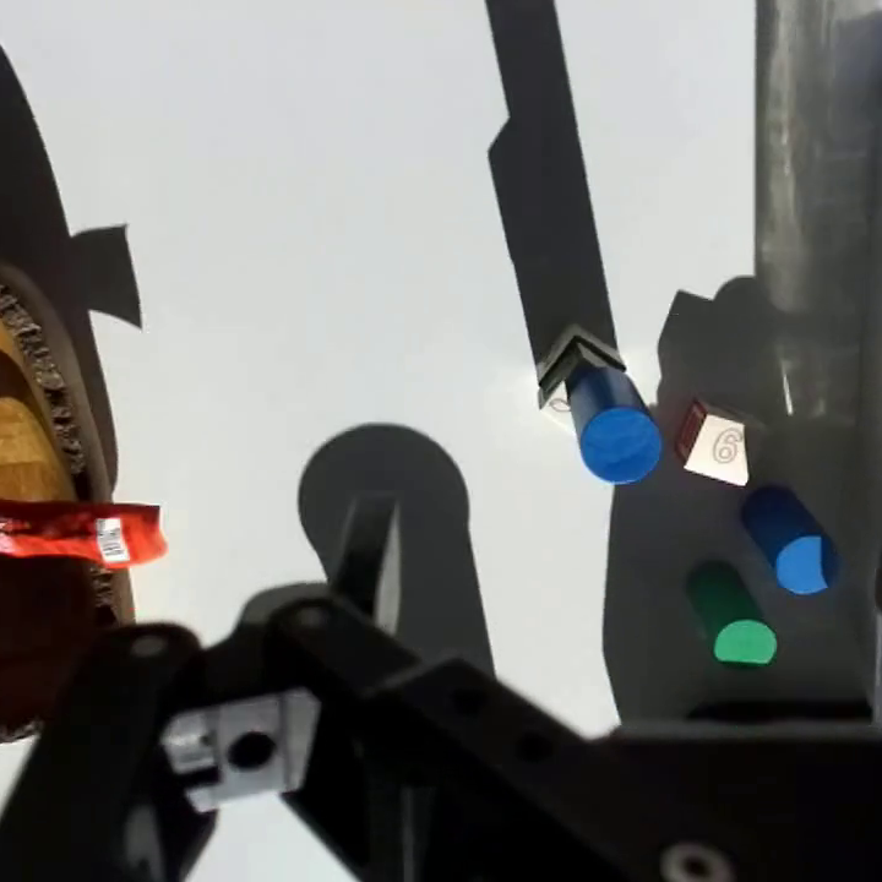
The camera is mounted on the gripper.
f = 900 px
Q: Does the block located at (711, 439) measure less than 2.3 in from side to side? Answer yes or no.
A: Yes.
Q: Could you tell me whether the blue cylinder located at (618, 433) would fit into a gap 0.51 in wide? Answer yes or no.
A: No.
Q: the green cylinder located at (742, 641), width
Reply in plain English.
A: Around 1.1 in, I'd say.
Q: How much distance lies between the block located at (711, 439) and the green cylinder located at (742, 641), point to point? Reply in plain English.
A: Just about 3.7 in.
Q: please estimate depth for the green cylinder located at (742, 641)
Reply in plain English.
A: I'd say 16.3 in.
